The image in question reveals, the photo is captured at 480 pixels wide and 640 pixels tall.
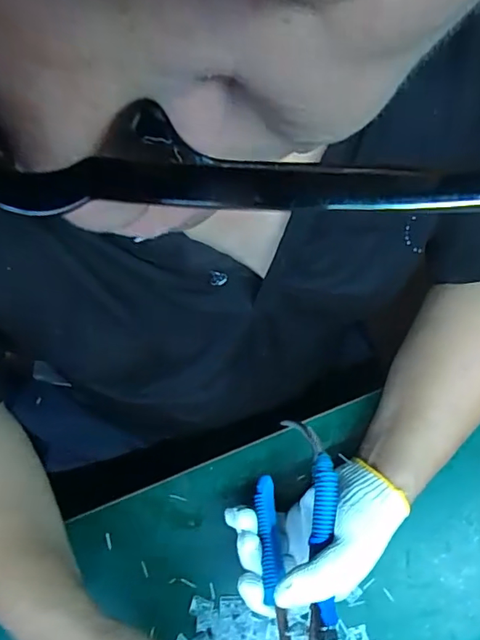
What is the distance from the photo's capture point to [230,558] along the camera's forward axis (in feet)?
1.399

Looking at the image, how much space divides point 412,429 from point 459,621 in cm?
18.9

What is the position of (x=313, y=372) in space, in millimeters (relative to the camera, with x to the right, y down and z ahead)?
(83, 60, 527)

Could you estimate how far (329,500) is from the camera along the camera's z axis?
13.65 inches

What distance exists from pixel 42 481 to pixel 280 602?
0.769 feet

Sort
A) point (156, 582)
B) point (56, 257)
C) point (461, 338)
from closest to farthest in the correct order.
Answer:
point (56, 257) < point (461, 338) < point (156, 582)

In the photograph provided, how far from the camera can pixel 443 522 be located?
410mm

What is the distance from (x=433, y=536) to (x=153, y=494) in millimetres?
266

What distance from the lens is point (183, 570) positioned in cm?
42.8

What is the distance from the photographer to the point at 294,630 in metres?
0.334

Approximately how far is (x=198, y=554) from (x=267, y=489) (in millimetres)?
100

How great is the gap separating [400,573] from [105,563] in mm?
272

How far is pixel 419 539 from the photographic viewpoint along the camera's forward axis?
0.408 meters

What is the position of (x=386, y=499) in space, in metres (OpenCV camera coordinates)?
(0.113, 0.138, 0.346)

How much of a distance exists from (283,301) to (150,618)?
12.18 inches

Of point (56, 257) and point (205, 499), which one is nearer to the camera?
point (56, 257)

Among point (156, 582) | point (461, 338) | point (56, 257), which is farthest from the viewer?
point (156, 582)

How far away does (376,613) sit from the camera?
0.391 m

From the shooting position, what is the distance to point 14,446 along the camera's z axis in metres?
0.432

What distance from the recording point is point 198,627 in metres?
0.402

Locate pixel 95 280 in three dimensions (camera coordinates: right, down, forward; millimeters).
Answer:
(-77, -18, 296)
